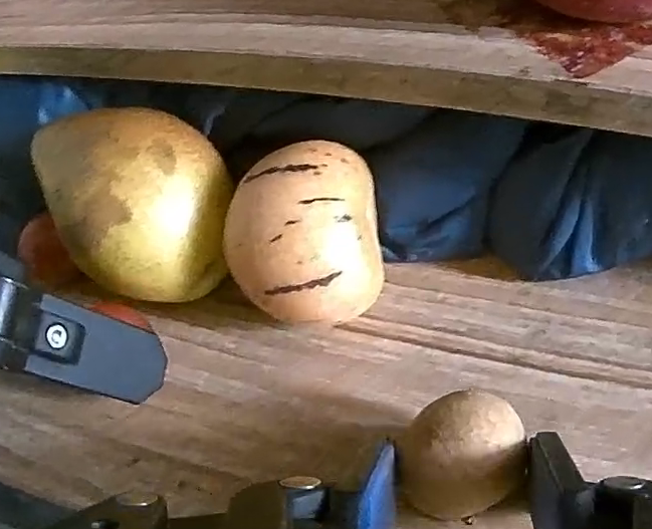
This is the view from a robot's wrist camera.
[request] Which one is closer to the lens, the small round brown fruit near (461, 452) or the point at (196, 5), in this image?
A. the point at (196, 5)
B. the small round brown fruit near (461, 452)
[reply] B.
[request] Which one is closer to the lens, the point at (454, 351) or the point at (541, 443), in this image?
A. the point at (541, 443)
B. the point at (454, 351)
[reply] A.
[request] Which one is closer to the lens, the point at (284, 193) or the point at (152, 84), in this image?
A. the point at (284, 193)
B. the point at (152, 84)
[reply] A.
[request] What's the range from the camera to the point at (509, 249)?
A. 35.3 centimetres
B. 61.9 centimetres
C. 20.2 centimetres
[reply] C.
